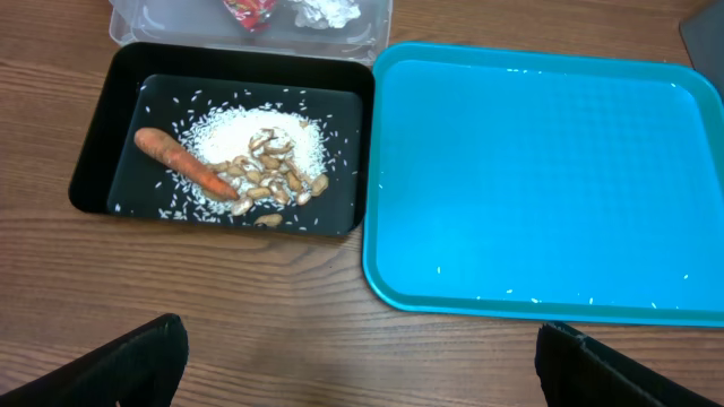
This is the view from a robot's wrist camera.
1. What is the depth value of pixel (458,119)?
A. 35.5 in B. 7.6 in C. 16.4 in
C. 16.4 in
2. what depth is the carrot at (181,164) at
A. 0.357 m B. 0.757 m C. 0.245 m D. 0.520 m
A. 0.357 m
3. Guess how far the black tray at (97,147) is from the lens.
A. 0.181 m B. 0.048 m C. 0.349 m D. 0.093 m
C. 0.349 m
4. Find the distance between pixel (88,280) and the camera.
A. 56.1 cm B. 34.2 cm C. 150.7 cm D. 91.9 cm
B. 34.2 cm
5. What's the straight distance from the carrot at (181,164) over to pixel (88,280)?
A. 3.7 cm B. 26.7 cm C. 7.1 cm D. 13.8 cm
D. 13.8 cm
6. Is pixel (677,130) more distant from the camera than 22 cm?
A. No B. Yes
B. Yes
